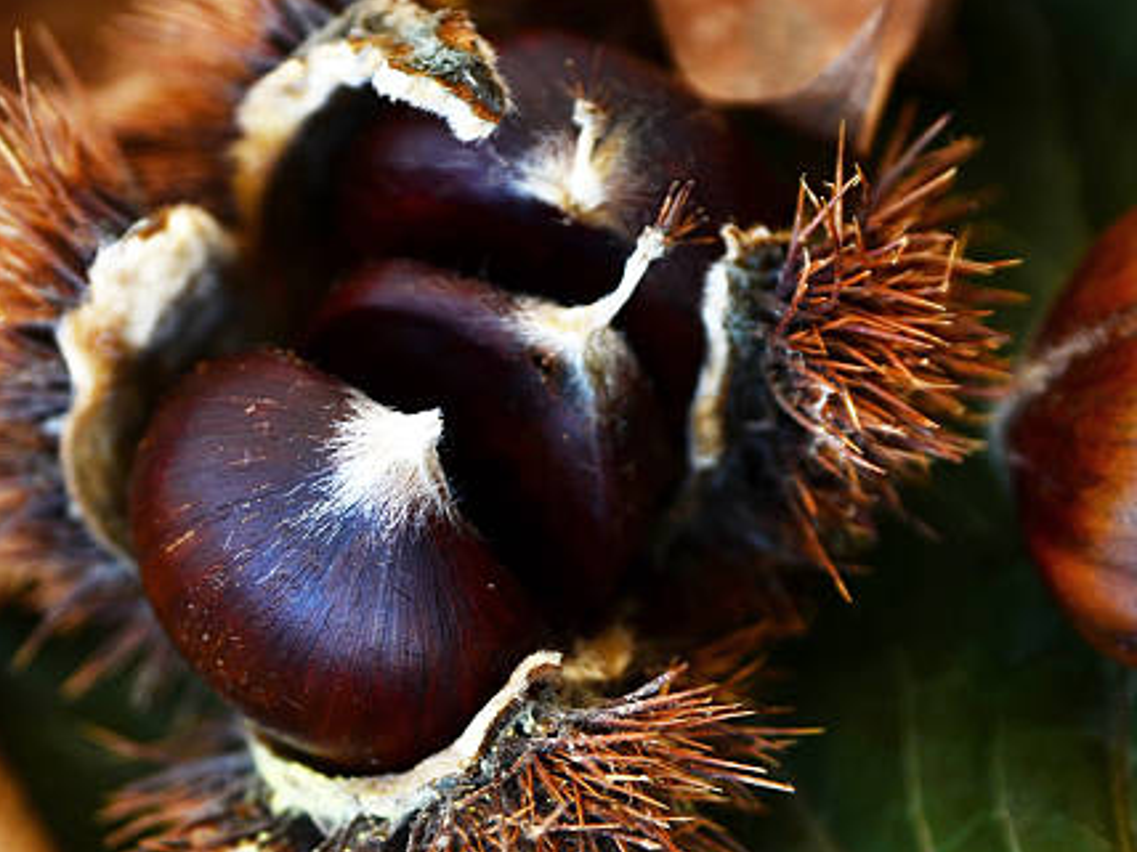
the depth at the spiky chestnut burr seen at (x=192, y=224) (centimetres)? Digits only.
19.9
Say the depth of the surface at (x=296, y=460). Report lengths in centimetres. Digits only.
17.8
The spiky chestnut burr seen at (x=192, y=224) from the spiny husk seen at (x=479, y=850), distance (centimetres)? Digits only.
5.2
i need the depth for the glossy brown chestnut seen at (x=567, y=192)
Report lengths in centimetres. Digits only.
18.5
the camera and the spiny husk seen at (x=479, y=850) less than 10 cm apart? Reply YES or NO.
NO
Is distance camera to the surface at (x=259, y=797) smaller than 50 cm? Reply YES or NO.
YES
